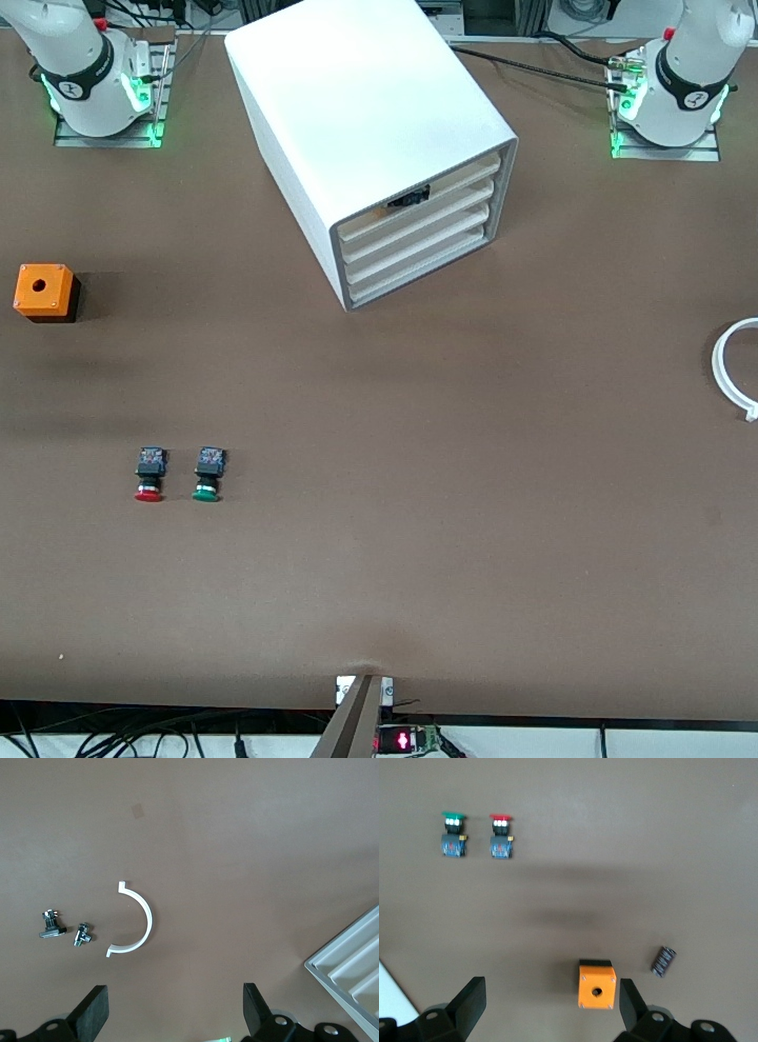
The red button at pixel [500, 838] - up or down from the gripper axis in the wrist image?
up
Where's the red button at pixel [500, 838] relative to the claw, left or right?
left
Tell me how much farther the gripper must advance to line up with the red button at pixel [500, 838]. (Unit: centimeters) Just the number.
27.2
